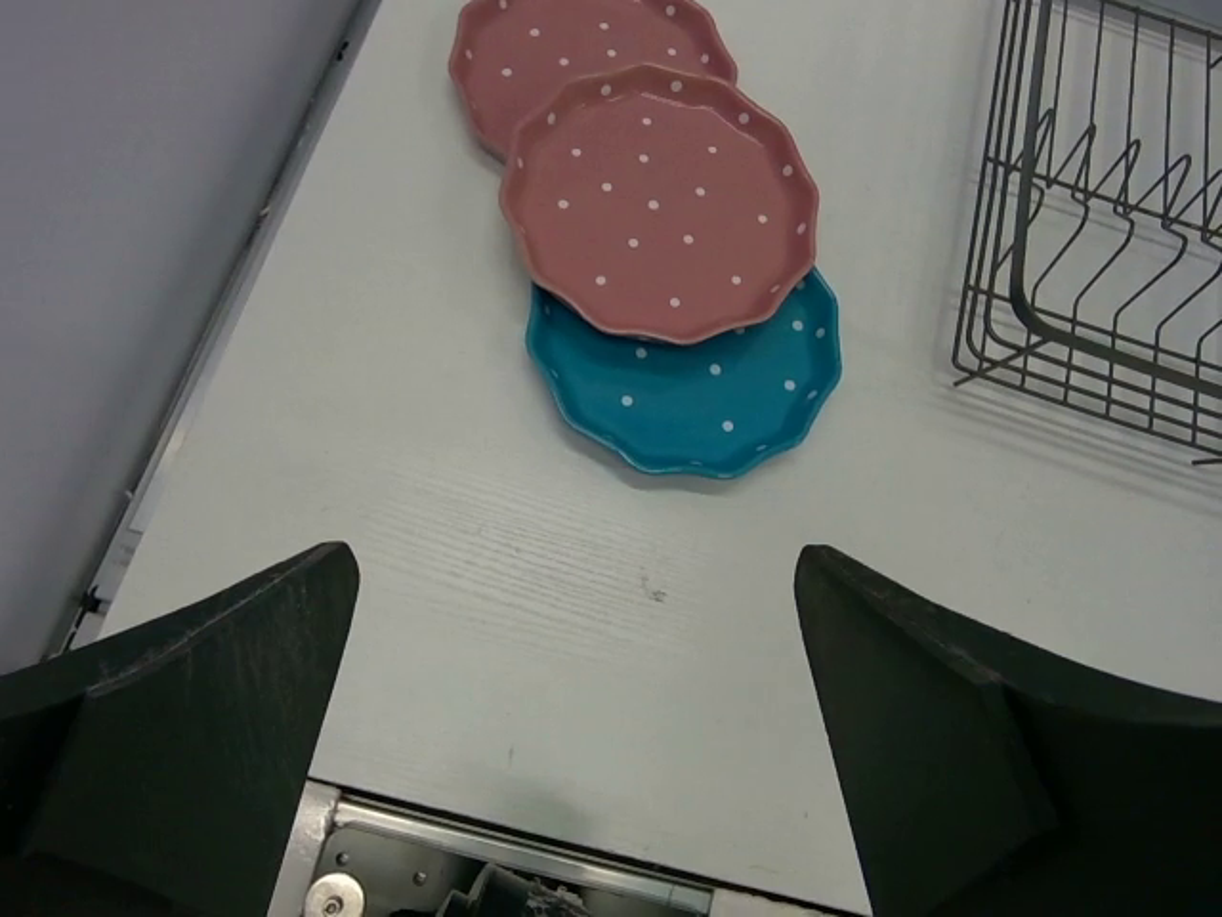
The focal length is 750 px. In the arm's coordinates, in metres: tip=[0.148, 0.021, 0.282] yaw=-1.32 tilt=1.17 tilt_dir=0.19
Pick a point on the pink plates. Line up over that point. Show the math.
Pink plates: at (659, 201)
Spot straight below the gripper: (530, 639)
Offset right in the image ≈ 0.070 m
Offset up in the image ≈ 0.262 m
Image right, in the arm's axes = (cos(yaw), sin(yaw)) = (cos(-1.32), sin(-1.32)) = (0.248, -0.969)
Image up, in the arm's axes = (-sin(yaw), cos(yaw)) = (0.969, 0.248)
Move = offset right * image right + offset up * image up = 0.070 * (0.248, -0.969) + 0.262 * (0.969, 0.248) = (0.271, -0.003) m
Goal = tip + move = (0.148, 0.021) + (0.271, -0.003) = (0.419, 0.018) m
Distance to move = sqrt(0.271^2 + (-0.003)^2) = 0.271 m
Already lined up (within 0.02 m)? 0.271 >= 0.02, so no
